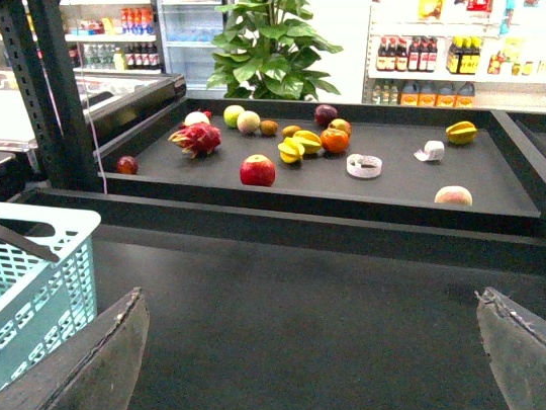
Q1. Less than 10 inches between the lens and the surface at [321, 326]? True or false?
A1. False.

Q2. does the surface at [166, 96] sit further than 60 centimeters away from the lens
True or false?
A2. True.

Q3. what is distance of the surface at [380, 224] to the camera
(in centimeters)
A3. 78.5 centimeters.

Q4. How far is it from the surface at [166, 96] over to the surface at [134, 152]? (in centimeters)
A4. 36.5 centimeters.

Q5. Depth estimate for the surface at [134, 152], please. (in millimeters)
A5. 1204 millimeters.

